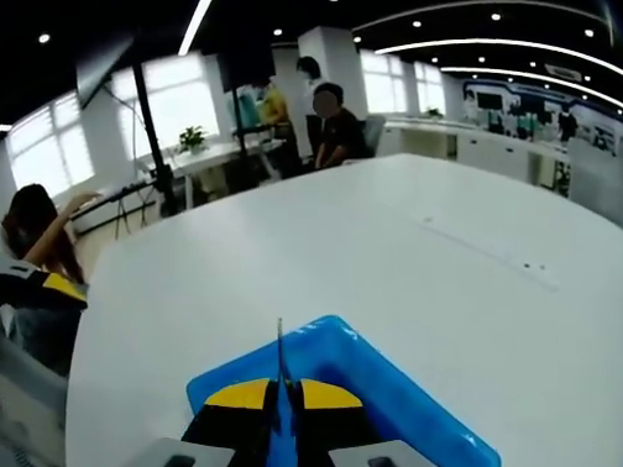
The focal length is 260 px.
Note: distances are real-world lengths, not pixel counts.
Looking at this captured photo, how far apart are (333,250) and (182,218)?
43.3cm

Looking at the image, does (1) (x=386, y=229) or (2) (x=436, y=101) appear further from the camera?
(2) (x=436, y=101)

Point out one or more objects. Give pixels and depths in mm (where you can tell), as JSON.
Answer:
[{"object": "container", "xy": [402, 412], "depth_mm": 133}, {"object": "tweezers", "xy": [281, 363]}]

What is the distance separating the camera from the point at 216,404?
68 millimetres

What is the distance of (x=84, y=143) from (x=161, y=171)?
378.6 cm

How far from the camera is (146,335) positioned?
0.809 feet

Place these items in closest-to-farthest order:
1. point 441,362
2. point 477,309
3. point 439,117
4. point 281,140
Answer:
point 441,362, point 477,309, point 281,140, point 439,117

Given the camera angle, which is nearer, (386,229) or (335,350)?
(335,350)

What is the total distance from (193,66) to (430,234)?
177.94 inches

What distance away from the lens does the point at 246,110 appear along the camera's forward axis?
168.1 centimetres

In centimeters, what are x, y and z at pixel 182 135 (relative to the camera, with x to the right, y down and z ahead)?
(-147.3, -118.8, 264.4)

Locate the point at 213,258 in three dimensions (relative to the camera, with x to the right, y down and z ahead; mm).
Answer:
(-158, 40, 400)

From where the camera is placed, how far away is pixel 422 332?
0.227 metres

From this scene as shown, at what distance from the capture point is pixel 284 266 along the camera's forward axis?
36.0 cm

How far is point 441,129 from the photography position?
2672 mm

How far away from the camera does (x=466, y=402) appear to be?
15.1 centimetres

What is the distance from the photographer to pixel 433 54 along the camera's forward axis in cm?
446.7

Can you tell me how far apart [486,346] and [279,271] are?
272 millimetres
